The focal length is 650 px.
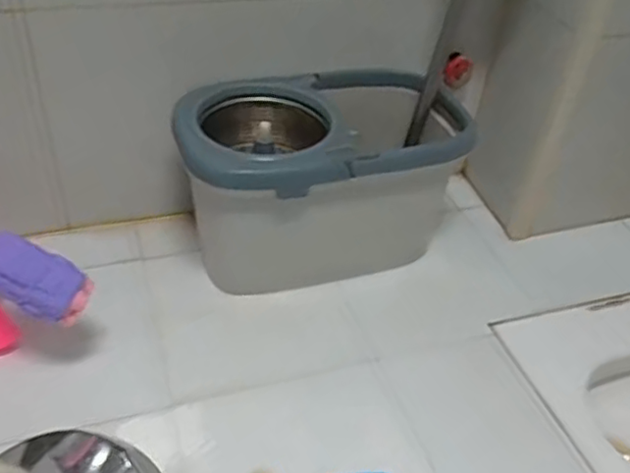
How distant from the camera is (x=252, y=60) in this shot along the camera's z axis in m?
1.130

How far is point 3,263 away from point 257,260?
38.3 cm

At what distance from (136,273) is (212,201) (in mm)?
180

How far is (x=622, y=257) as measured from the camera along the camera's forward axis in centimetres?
124.7

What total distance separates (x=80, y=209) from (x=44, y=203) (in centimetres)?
17.8

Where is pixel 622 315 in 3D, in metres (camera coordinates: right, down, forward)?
(0.486, 0.125, 1.028)

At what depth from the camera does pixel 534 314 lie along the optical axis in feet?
3.276

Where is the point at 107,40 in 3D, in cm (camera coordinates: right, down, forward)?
(-36.3, -34.2, 113.6)

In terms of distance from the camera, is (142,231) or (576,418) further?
(142,231)

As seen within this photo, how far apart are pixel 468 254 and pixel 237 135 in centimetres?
43.5

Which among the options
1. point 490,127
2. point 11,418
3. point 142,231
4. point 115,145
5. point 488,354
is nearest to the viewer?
point 11,418

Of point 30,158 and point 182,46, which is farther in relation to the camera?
point 182,46

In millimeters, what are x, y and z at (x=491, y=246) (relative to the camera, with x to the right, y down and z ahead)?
(309, 18, 1141)

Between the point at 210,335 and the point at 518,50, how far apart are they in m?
0.773

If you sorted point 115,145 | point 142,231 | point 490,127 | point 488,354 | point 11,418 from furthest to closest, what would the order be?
point 490,127 > point 115,145 > point 142,231 > point 488,354 > point 11,418

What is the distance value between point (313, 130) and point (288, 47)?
0.193m

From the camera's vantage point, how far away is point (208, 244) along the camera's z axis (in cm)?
101.7

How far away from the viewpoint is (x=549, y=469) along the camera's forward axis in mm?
835

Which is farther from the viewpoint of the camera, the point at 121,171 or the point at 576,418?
the point at 121,171

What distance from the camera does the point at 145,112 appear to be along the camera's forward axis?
1200 mm

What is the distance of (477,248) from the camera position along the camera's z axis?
3.689 feet

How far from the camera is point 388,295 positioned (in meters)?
1.032

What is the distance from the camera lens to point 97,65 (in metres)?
1.155
